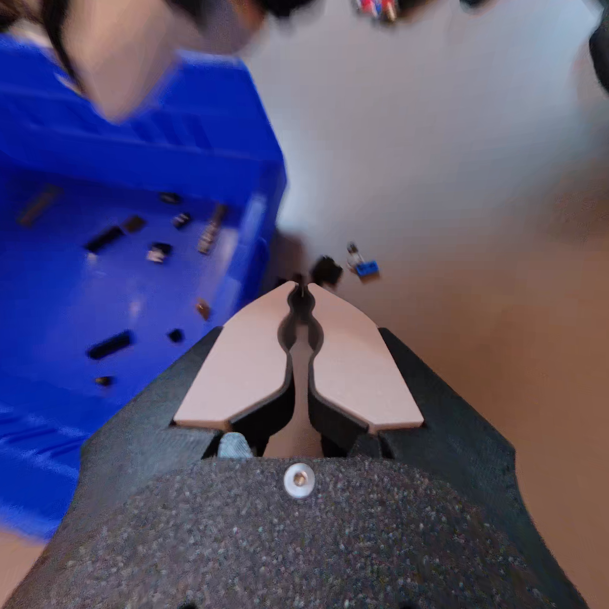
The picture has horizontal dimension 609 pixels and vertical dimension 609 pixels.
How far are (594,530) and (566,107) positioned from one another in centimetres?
32.7

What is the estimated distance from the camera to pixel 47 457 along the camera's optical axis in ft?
0.37

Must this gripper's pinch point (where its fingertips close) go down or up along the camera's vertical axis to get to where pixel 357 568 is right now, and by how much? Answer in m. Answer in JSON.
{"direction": "down", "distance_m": 0.050}

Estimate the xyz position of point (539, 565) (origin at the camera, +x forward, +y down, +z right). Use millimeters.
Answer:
(43, 44, 39)

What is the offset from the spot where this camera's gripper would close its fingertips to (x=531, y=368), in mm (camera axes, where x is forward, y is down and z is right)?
(33, 54, 158)

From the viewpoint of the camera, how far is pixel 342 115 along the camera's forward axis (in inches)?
9.80

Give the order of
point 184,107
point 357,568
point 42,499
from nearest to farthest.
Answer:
point 357,568 → point 42,499 → point 184,107

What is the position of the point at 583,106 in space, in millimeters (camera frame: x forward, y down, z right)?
(229, -178, 250)

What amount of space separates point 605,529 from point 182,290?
12.55 inches

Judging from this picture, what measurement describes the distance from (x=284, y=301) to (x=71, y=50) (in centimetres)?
11.8

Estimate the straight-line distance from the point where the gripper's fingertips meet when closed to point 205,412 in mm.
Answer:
90

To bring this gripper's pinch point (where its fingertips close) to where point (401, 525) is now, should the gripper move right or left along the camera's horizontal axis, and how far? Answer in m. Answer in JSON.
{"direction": "right", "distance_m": 0.018}

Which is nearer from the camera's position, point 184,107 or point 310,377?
point 310,377

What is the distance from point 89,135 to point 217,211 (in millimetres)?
106

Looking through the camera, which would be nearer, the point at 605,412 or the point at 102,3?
the point at 102,3

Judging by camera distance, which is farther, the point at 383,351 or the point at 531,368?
the point at 531,368

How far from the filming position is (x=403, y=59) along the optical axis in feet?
0.86

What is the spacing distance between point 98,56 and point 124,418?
10.9 centimetres

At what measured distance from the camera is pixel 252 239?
16.4 centimetres

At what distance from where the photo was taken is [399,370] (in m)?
0.08

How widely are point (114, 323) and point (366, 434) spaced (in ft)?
0.74

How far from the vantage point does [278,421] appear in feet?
0.24

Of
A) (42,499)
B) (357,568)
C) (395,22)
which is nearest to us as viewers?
(357,568)

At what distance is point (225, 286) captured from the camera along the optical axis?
0.16m

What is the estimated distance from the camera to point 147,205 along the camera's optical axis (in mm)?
237

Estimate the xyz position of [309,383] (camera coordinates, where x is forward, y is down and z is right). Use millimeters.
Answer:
(74, 23, 1)

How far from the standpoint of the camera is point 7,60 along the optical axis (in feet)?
0.52
